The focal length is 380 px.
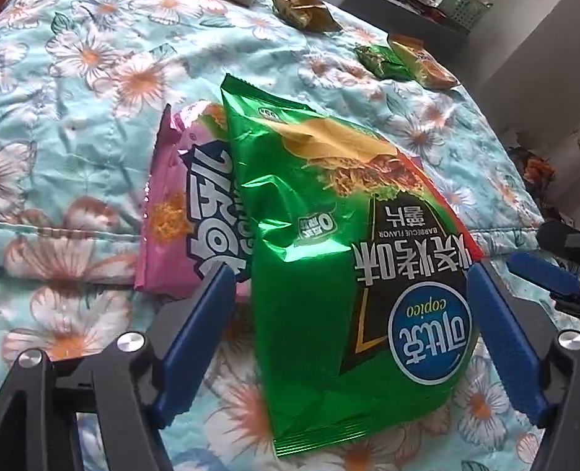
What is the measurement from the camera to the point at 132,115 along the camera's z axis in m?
0.213

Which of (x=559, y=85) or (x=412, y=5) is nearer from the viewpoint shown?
(x=412, y=5)

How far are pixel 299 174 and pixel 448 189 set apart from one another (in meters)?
0.188

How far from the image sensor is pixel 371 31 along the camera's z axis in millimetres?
461

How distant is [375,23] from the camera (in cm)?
98.4

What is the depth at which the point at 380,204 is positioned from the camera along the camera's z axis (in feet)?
0.678

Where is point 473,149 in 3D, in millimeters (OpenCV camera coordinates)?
(208, -95, 391)

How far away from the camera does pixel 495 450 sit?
0.206 m

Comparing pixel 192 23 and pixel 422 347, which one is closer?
pixel 422 347

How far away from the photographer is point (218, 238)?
18.8cm

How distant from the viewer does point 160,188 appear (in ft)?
0.624

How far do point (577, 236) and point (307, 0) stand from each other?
364 mm

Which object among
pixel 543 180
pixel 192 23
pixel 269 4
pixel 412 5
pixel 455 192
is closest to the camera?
pixel 192 23

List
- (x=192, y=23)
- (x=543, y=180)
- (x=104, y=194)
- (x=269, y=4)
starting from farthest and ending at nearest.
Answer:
1. (x=543, y=180)
2. (x=269, y=4)
3. (x=192, y=23)
4. (x=104, y=194)

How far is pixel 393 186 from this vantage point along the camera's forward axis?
218 mm

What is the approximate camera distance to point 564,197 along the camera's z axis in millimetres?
1478

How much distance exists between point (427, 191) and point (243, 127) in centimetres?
12.5

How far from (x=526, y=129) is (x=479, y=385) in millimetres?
1767

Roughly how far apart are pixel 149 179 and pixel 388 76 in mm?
313

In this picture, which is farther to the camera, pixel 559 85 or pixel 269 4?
pixel 559 85

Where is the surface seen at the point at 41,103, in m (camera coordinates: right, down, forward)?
(-0.157, -0.070, 0.187)

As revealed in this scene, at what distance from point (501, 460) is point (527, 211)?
28.7 centimetres

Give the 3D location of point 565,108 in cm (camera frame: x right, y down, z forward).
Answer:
(133.0, -58.0, 141.8)
